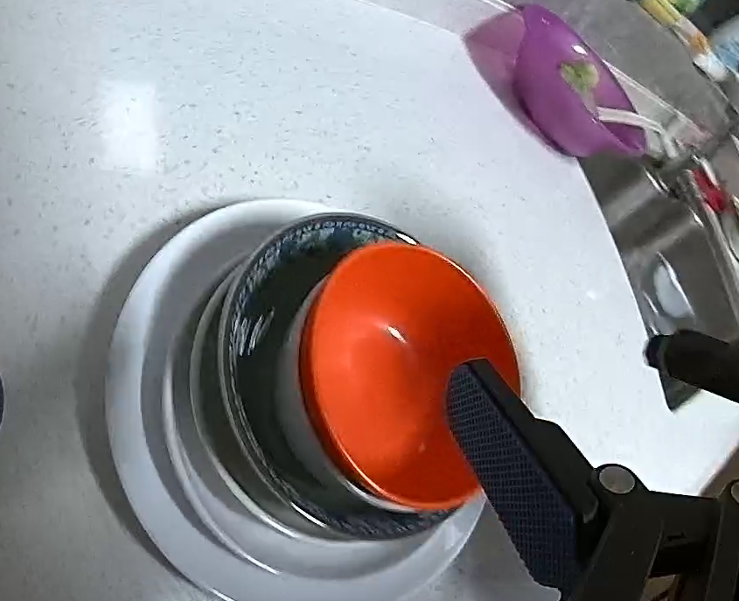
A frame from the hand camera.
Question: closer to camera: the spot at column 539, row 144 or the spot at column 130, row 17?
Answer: The spot at column 130, row 17.

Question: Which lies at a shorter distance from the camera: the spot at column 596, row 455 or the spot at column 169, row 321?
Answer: The spot at column 169, row 321.

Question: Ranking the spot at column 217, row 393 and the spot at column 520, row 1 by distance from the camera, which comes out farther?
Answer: The spot at column 520, row 1.

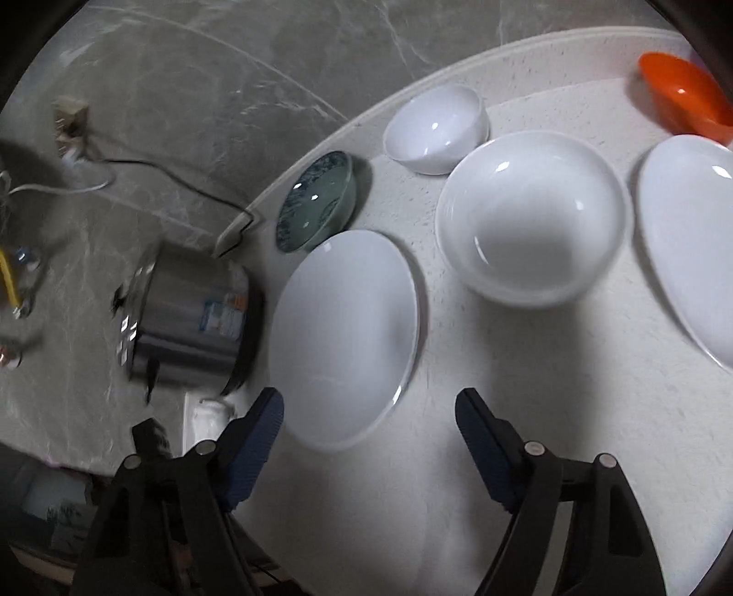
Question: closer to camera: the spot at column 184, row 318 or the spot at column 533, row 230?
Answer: The spot at column 533, row 230.

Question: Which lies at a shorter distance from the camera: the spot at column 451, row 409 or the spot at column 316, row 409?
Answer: The spot at column 451, row 409.

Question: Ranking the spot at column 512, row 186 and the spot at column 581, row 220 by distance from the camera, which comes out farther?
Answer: The spot at column 512, row 186.

